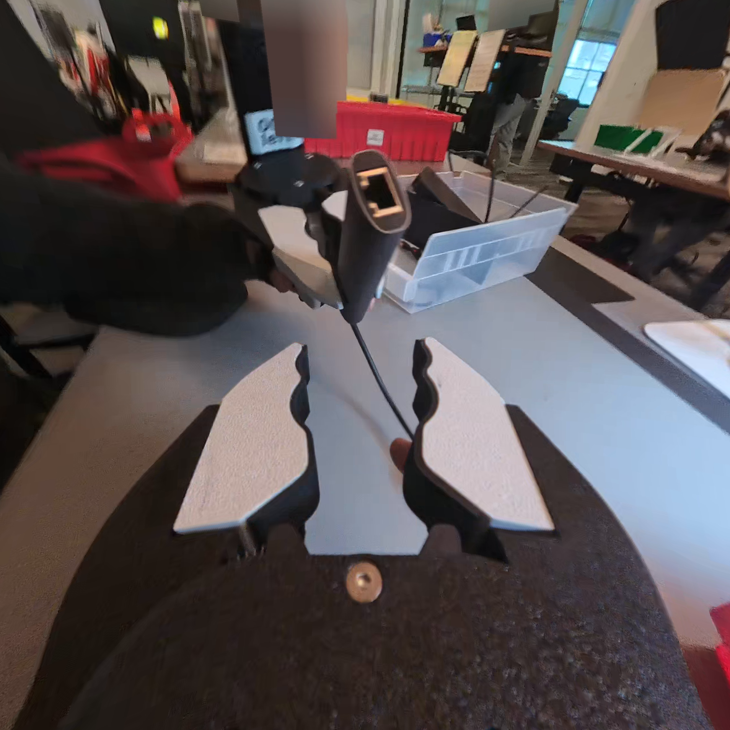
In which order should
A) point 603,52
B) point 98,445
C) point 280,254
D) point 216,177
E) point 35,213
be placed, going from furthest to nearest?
point 603,52 > point 216,177 > point 35,213 > point 98,445 > point 280,254

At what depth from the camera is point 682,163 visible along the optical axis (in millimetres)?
1586

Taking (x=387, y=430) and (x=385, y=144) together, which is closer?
(x=387, y=430)

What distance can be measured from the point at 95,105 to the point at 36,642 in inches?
184.47

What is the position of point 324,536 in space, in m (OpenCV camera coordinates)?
(-0.025, 0.106, 0.191)

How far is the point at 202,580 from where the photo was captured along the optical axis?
0.05 metres

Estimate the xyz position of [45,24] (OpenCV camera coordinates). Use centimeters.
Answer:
(-264.2, -281.7, 253.1)

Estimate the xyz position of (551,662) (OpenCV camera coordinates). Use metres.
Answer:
(0.025, 0.040, 0.042)

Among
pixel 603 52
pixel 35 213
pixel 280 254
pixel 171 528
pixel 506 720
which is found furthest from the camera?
pixel 603 52

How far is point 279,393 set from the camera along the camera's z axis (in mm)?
96

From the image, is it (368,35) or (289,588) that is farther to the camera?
(368,35)

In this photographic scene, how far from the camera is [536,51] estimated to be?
2.50m

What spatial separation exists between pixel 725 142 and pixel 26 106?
111.00 inches

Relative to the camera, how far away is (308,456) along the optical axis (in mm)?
75

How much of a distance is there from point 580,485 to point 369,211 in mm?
103

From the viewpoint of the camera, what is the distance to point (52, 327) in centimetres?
39.1

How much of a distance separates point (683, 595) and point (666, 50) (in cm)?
224.3

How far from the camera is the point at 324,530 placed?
194 millimetres

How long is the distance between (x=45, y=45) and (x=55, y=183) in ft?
17.37

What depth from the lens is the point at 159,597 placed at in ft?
0.17

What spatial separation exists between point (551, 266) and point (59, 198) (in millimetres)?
641

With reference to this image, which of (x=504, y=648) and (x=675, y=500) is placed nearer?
(x=504, y=648)

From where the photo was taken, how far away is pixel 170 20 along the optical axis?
3363 mm
